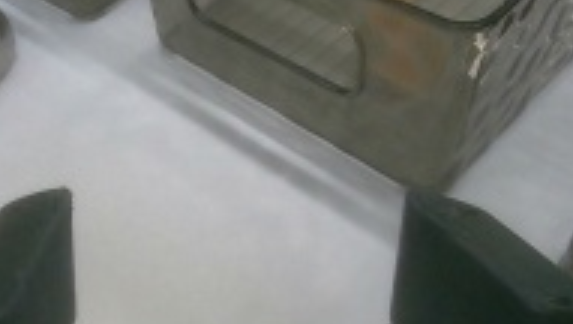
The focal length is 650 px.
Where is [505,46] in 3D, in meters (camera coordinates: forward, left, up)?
(0.207, -0.063, 0.034)

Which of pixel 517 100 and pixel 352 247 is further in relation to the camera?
pixel 517 100

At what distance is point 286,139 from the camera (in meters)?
0.265

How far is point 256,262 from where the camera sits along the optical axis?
8.93 inches

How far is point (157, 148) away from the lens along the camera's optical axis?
0.263m

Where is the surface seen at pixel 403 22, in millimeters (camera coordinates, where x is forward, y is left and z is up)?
(196, -32, 39)

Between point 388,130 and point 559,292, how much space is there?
0.156 meters

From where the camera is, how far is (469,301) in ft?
0.279

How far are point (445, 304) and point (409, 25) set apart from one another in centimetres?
12.0

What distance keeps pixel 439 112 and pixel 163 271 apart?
0.105 meters

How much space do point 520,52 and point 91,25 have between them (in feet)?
0.650

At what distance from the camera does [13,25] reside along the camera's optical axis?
321 mm

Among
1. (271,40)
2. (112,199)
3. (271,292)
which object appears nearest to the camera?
(271,292)

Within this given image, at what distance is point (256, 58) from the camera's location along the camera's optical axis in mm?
257

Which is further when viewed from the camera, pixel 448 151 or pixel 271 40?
pixel 271 40

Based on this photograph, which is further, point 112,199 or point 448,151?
point 112,199

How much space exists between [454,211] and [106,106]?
213mm

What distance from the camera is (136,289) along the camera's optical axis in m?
0.220

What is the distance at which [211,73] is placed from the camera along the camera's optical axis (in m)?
0.288

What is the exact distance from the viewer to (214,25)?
26.4 cm

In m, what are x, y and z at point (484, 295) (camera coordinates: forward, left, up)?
(0.082, -0.023, -0.016)

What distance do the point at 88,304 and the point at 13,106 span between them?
4.49 inches

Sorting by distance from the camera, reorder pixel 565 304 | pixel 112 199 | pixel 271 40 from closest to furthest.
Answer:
1. pixel 565 304
2. pixel 112 199
3. pixel 271 40
